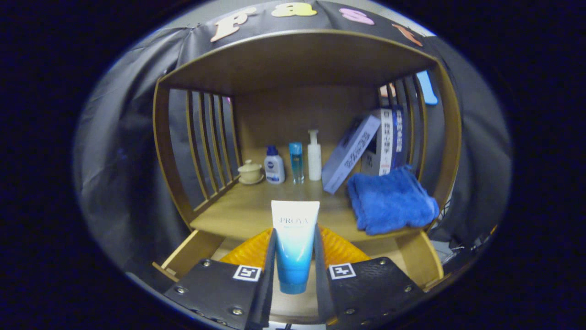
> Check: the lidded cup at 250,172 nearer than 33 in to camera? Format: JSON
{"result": true}
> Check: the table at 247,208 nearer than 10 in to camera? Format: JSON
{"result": false}
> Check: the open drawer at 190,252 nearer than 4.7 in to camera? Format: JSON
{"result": false}
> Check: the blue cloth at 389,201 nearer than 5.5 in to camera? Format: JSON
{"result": false}
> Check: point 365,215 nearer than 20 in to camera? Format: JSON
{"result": true}
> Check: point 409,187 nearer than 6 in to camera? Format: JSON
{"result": false}
